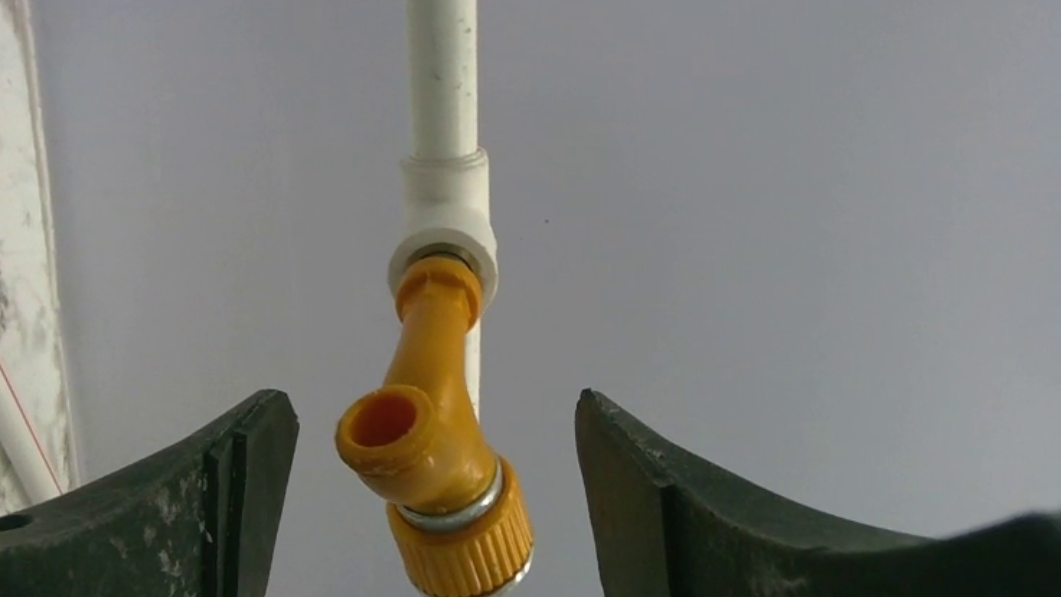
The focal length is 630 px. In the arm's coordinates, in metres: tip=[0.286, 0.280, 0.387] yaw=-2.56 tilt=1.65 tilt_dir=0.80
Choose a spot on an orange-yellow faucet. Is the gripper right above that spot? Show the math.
Orange-yellow faucet: at (413, 447)
Going straight down, the gripper lands at: (431, 389)
Error right in the image: about 0.026 m (measured parallel to the ground, though from here the point appears left of the landing spot)
Error up in the image: about -0.011 m
Image right, in the arm's axes = (cos(yaw), sin(yaw)) = (cos(-2.56), sin(-2.56)) = (-0.836, -0.549)
Image up, in the arm's axes = (-sin(yaw), cos(yaw)) = (0.549, -0.836)
Move = error right * image right + error up * image up = 0.026 * (-0.836, -0.549) + (-0.011) * (0.549, -0.836) = (-0.028, -0.005) m
Target = tip + move = (0.286, 0.280) + (-0.028, -0.005) = (0.258, 0.275) m
Length of the move = sqrt((-0.028)^2 + (-0.005)^2) = 0.028 m
Lined up (within 0.02 m)? 0.028 >= 0.02, so no
